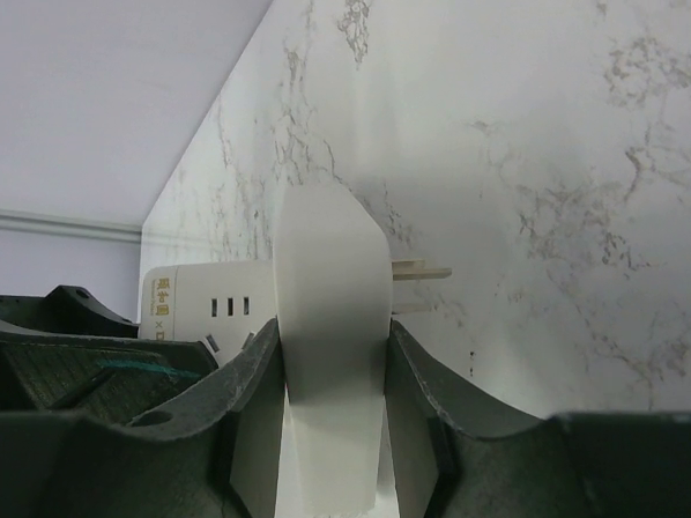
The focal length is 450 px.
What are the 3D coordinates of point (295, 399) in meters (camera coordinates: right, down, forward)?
(-0.015, 0.043, 0.136)

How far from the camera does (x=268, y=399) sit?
0.102m

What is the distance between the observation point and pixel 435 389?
0.088 meters

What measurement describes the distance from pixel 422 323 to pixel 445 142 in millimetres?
74

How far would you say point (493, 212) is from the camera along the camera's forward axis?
160 millimetres

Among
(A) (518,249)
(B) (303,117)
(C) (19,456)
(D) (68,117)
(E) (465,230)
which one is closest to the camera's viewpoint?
(C) (19,456)

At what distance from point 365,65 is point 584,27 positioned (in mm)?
125

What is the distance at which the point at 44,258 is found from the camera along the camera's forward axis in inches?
31.88

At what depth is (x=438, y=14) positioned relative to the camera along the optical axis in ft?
0.640

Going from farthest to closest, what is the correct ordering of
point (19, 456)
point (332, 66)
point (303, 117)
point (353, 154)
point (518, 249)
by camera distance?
point (303, 117) → point (332, 66) → point (353, 154) → point (518, 249) → point (19, 456)

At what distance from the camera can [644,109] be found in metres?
0.121

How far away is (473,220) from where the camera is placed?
0.168 m

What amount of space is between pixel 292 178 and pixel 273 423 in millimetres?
216

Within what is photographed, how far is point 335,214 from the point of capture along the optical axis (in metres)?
0.148

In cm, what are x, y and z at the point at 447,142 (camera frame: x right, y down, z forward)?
(4.1, -4.7, 18.3)

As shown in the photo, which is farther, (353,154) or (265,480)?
(353,154)

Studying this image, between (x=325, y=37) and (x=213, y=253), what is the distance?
24.2 centimetres

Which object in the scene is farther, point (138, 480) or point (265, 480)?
point (265, 480)

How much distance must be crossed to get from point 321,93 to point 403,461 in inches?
9.23

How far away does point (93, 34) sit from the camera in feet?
1.302

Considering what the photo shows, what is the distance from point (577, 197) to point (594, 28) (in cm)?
5.1

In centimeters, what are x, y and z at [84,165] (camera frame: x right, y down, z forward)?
(-36.6, -13.1, 62.9)
